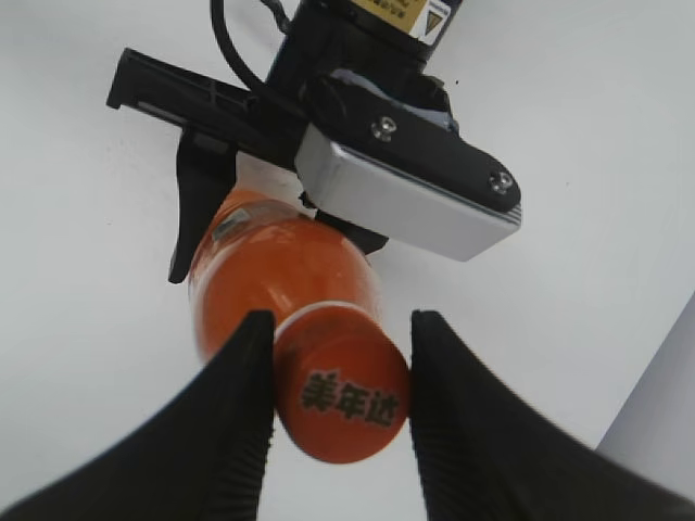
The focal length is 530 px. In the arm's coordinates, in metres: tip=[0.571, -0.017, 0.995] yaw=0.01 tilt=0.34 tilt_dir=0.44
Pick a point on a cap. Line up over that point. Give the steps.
Cap: at (342, 401)
Going straight down, the gripper lands at: (345, 352)
Offset right in the picture: about -0.003 m
Offset up in the picture: about -0.007 m
Picture right, in the arm's axes = (cos(yaw), sin(yaw)) = (cos(0.01), sin(0.01)) = (1.000, 0.010)
Picture up, in the arm's axes = (-sin(yaw), cos(yaw)) = (-0.010, 1.000)
Move = offset right * picture right + offset up * picture up = -0.003 * (1.000, 0.010) + (-0.007) * (-0.010, 1.000) = (-0.003, -0.007) m
New position = tip + move = (0.571, -0.017) + (-0.003, -0.007) = (0.568, -0.024) m
Length of the move = sqrt((-0.003)^2 + (-0.007)^2) = 0.008 m
Lined up to begin with (within 0.02 m)? 0.008 < 0.02, so yes
